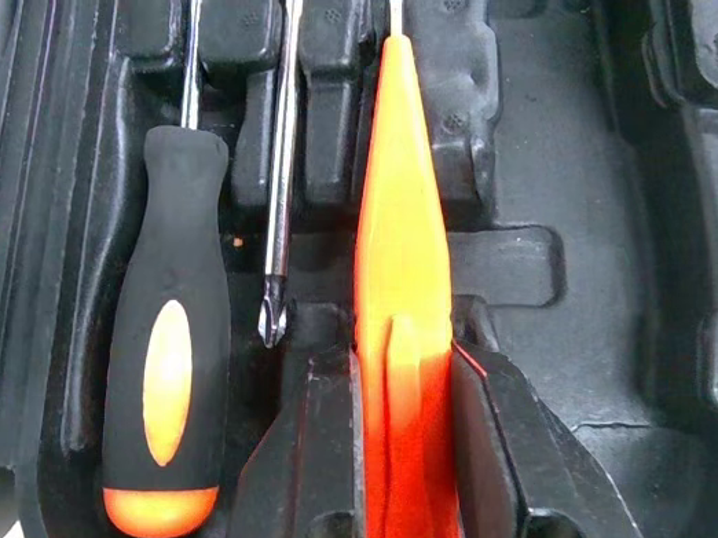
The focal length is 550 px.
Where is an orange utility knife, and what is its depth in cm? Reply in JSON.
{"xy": [402, 248], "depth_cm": 9.4}
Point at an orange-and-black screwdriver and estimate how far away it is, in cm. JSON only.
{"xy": [167, 373], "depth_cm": 10.0}
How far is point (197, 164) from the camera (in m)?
0.11
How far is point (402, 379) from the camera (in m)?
0.09
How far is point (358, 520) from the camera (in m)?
0.06
